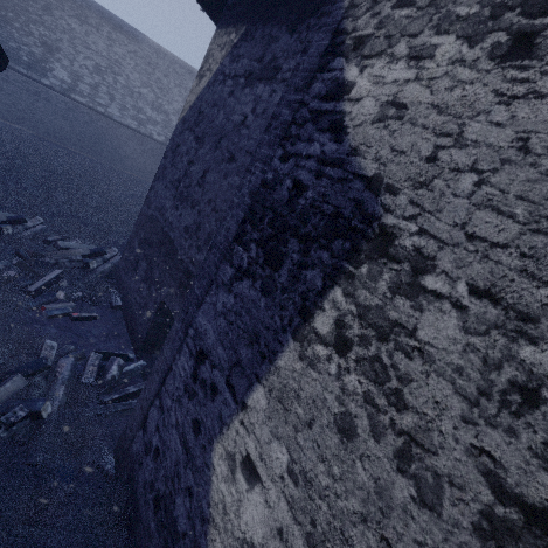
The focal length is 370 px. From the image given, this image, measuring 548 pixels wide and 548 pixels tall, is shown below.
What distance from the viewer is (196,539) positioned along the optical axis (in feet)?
10.2

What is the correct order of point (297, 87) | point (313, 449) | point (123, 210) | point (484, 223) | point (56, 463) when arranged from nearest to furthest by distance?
point (484, 223)
point (313, 449)
point (297, 87)
point (56, 463)
point (123, 210)

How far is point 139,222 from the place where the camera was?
9.65 metres

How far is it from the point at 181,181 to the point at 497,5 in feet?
21.6

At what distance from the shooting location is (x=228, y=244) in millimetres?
4096

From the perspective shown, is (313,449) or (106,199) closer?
(313,449)

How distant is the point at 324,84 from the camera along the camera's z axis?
136 inches

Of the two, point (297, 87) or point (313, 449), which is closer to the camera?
point (313, 449)

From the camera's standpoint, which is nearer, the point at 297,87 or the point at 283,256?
the point at 283,256

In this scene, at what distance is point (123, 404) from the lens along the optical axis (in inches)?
240

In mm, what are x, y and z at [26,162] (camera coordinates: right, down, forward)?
(-9794, -4387, 15651)

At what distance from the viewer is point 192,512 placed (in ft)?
10.7

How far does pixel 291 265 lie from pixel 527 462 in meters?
2.05

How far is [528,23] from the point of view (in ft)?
6.53

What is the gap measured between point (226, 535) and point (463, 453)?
6.78ft

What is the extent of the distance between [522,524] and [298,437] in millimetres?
1377

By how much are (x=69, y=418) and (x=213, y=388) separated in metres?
3.07

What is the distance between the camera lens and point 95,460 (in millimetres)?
4777

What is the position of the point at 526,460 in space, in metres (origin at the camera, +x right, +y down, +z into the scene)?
(1.04, 0.77, 1.45)

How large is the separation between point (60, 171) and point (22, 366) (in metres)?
14.7

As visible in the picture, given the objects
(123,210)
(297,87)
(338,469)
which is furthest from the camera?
(123,210)

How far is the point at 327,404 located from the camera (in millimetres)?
2378

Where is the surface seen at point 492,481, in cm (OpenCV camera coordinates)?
(94, 90, 153)
